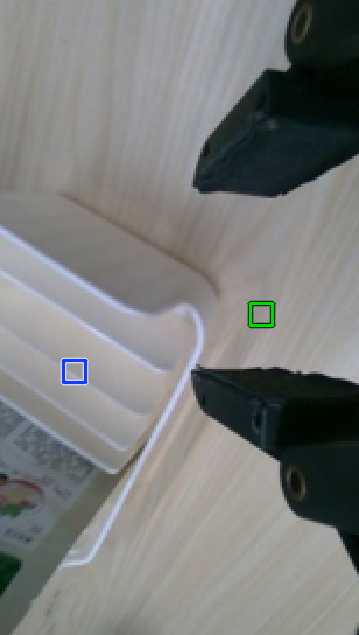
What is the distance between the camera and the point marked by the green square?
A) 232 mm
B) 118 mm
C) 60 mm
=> A
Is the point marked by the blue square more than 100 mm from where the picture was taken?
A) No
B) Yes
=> B
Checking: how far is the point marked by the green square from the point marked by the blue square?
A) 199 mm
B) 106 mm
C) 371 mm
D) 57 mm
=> B
